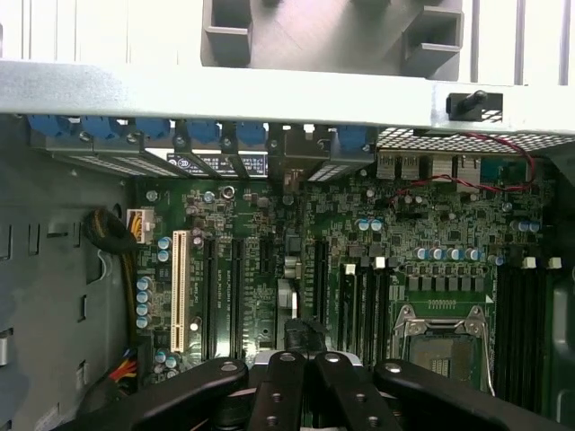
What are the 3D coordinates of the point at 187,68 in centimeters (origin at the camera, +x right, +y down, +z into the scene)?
(-3.1, -4.8, 11.1)

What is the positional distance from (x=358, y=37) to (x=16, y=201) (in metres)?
0.262

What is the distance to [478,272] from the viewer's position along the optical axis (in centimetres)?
27.2

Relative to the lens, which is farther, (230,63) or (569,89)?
(230,63)

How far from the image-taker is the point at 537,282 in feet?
0.885

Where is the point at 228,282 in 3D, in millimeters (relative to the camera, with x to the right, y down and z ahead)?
(-43, 47, 262)

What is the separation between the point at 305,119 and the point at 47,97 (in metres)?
0.081

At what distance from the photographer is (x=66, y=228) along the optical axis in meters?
0.182

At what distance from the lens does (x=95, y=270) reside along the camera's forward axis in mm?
214

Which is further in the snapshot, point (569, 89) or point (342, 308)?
point (342, 308)

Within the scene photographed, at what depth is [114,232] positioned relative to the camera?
21.2cm

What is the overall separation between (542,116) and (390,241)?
0.159 m

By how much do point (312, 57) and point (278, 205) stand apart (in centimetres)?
12.4

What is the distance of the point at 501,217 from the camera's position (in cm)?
27.4

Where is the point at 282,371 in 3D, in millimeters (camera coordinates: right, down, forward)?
(-1, 43, 99)

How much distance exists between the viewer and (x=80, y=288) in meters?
0.198

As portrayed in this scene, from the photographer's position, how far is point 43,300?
165 millimetres

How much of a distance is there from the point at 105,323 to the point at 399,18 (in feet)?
1.046

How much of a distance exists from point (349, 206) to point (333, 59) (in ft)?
0.396

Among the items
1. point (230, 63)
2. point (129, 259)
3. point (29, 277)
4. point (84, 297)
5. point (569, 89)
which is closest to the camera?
point (569, 89)

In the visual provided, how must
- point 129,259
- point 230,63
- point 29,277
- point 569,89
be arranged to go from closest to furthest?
point 569,89
point 29,277
point 129,259
point 230,63

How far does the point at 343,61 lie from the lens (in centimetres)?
28.5
